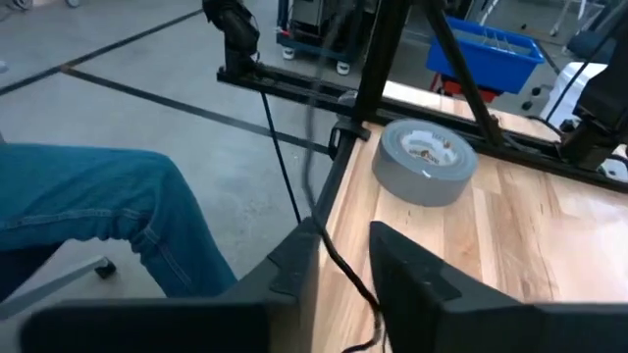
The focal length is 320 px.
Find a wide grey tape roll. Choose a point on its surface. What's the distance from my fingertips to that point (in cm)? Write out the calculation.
Where the fingertips would meet: pixel (346, 232), depth ≈ 10.9 cm
Wide grey tape roll: pixel (433, 148), depth ≈ 47.3 cm
Ahead = object depth - fingertip depth = 47.3 - 10.9 = 36.4 cm
Right of the fingertips ≈ 16.5 cm
Down from the fingertips ≈ -6.3 cm
Straight-line distance = √(ahead² + right² + down²) = √(36.4² + 16.5² + (-6.3)²) = 40.5 cm
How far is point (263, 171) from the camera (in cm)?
153.2
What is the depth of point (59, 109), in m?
1.655
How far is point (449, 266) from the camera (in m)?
0.071
